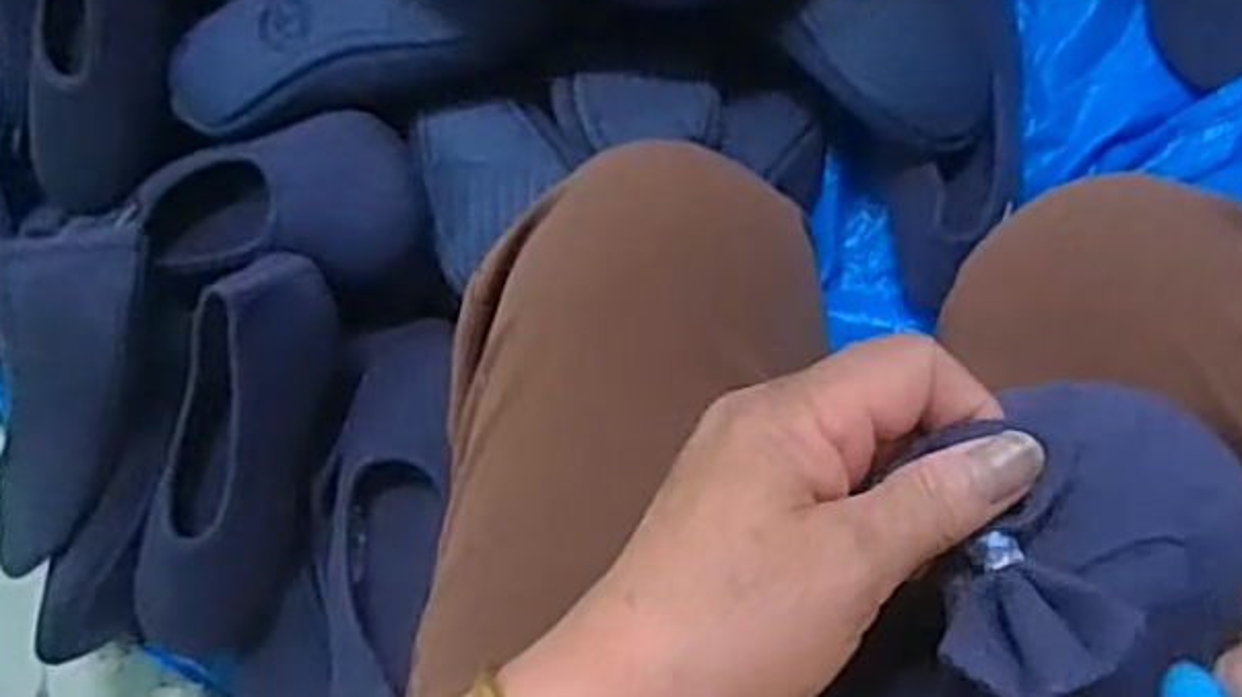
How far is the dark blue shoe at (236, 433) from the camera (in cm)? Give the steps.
Edge pixels: (293, 254), (195, 663)
True size parallel to the image plane ≈ 25.6 cm
Size in the image = sqrt((293 - 195)^2 + (663 - 254)^2) = 421 px
Focal length ≈ 1170 px
Depth = focal length * true size / size in the image = 1170 * 25.6 / 421 = 71.1 cm
